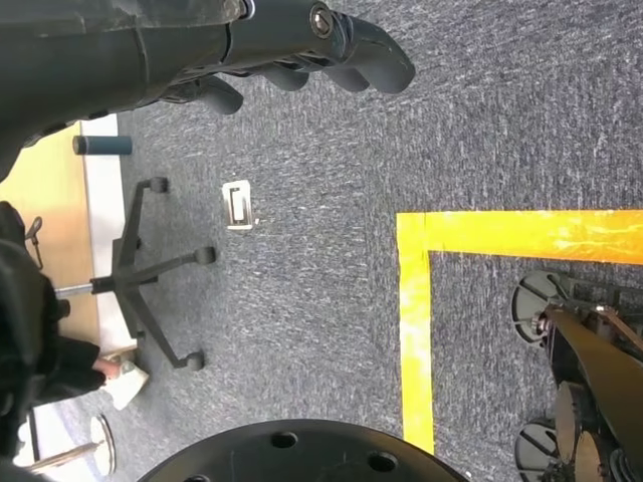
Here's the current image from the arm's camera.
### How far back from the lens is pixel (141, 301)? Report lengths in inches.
About 64.7 in.

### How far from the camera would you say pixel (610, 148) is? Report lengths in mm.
About 593 mm.

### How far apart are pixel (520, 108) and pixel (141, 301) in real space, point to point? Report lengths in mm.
About 1459 mm.

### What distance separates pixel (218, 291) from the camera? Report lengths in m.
About 1.367 m.

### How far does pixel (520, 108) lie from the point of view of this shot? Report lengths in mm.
About 669 mm.

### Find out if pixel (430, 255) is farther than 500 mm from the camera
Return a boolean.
True

